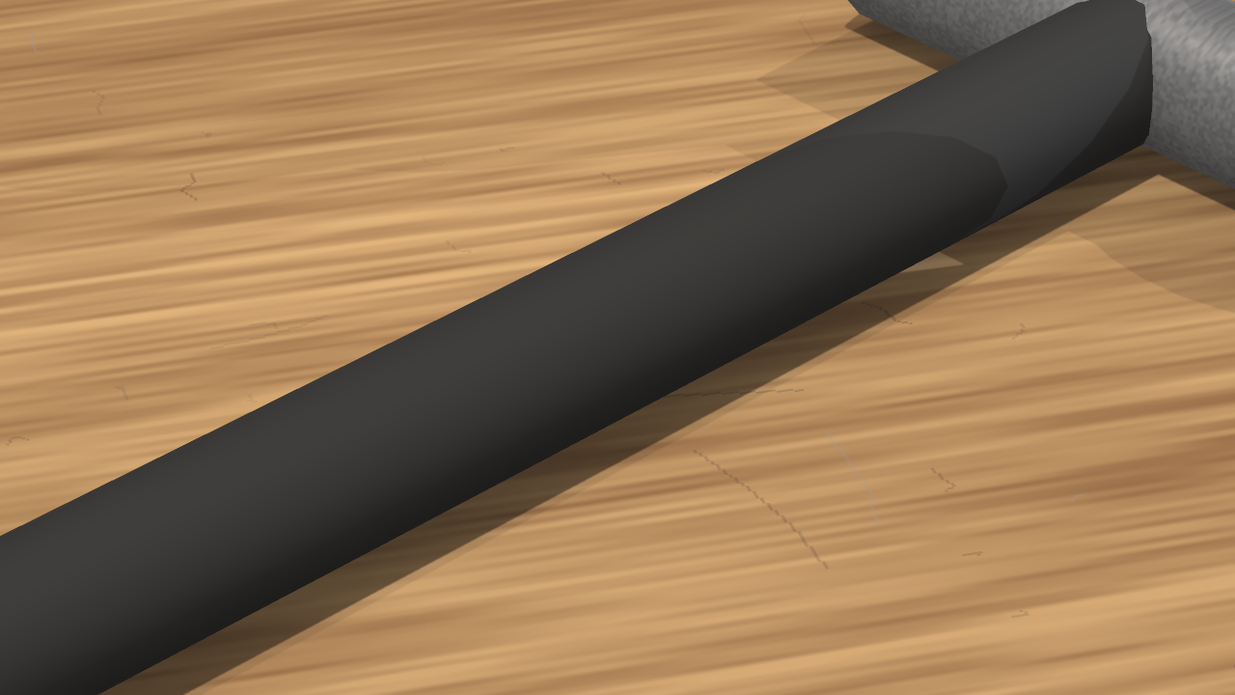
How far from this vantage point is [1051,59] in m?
0.797

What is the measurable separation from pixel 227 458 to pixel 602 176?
0.135 m

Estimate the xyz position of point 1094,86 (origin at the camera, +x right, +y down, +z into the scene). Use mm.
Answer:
(75, -41, 799)

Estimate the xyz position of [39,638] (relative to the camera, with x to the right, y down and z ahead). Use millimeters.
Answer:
(-76, 38, 670)

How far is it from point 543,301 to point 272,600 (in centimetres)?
6.2

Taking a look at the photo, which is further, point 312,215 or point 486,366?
point 312,215

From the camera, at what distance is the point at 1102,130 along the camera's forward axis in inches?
31.51

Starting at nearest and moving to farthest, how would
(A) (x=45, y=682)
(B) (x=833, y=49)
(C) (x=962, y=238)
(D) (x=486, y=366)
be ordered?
(A) (x=45, y=682) < (D) (x=486, y=366) < (C) (x=962, y=238) < (B) (x=833, y=49)

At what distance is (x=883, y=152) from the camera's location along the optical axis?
77.3 cm

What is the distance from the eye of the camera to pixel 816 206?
29.98 inches

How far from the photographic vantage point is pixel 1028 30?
0.808 m

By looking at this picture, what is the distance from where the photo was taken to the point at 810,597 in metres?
0.715

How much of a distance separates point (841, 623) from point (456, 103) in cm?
15.8

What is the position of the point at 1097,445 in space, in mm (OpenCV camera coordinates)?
(70, 14, 749)

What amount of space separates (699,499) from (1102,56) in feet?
0.375

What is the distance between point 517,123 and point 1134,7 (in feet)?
0.333

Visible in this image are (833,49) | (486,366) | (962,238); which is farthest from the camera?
(833,49)

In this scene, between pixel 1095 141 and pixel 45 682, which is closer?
pixel 45 682

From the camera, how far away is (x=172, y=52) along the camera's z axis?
0.848 m

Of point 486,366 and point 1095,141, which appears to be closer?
point 486,366

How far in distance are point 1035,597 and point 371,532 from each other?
0.093m

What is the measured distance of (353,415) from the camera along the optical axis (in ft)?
2.323

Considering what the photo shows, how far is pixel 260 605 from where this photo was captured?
70.2 centimetres
